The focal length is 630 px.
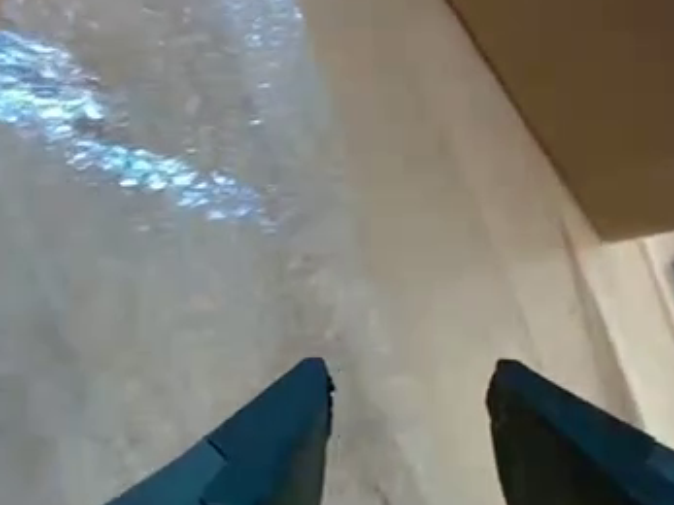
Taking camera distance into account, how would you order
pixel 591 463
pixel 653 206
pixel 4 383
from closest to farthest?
pixel 591 463, pixel 4 383, pixel 653 206

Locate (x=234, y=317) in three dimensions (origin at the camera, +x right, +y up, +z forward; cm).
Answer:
(-3.9, -2.5, 24.1)

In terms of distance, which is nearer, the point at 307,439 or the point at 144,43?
the point at 307,439

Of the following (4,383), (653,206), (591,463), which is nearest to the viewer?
(591,463)

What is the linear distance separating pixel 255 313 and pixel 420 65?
0.137 m

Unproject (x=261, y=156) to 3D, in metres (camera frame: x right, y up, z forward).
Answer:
(-0.030, 0.038, 0.254)

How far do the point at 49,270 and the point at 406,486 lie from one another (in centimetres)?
16.2

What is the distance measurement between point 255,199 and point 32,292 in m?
0.086

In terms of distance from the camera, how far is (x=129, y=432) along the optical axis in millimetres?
221

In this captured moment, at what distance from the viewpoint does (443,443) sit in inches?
10.54

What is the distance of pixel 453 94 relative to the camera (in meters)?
0.295

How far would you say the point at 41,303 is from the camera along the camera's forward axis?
0.709 ft

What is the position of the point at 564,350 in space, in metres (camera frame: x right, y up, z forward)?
(0.111, -0.048, 0.300)

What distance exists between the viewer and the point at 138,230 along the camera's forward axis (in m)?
0.232

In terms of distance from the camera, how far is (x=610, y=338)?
0.312 metres

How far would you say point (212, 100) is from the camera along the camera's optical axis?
0.250m

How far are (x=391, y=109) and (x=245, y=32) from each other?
69 millimetres

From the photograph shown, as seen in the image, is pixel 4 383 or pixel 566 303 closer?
pixel 4 383

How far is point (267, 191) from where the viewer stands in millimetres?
253

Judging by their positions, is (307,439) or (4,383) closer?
(307,439)

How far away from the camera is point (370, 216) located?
26.9 centimetres

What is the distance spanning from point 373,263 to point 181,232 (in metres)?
0.080

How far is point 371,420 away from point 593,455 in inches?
7.67
